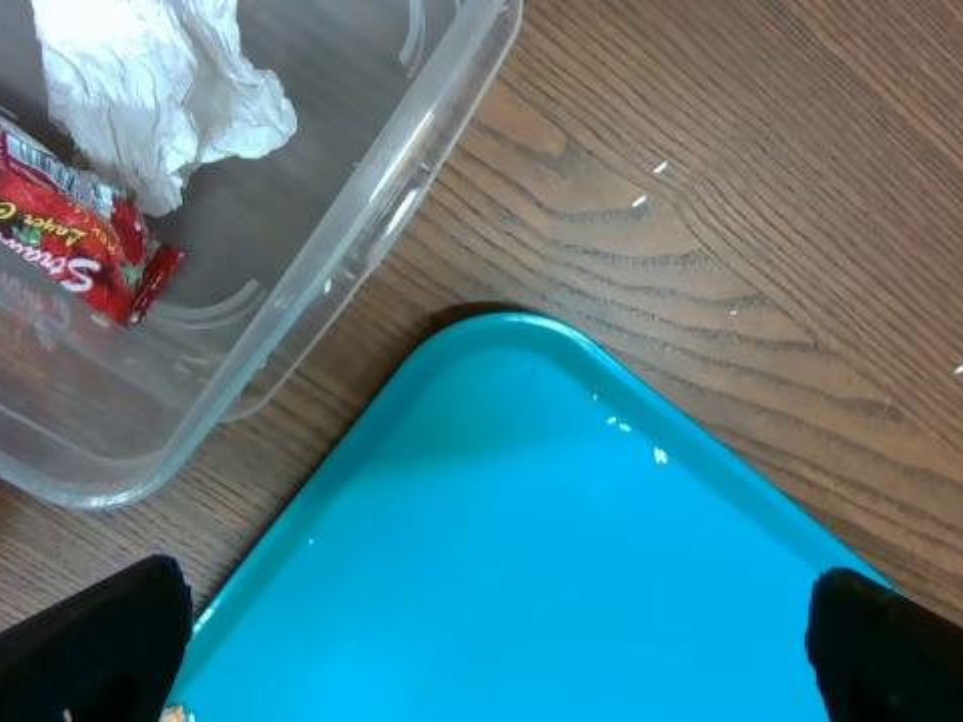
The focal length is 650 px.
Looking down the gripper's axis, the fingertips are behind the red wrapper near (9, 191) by 12.1 cm.
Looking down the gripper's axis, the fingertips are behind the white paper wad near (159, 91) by 12.1 cm.
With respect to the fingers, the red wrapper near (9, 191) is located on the left.
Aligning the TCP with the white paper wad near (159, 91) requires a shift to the left.
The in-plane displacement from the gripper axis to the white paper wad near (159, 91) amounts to 9.3 cm to the left and 6.1 cm up.
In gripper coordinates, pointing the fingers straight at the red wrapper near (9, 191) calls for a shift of 14.4 cm to the left and 3.4 cm up.
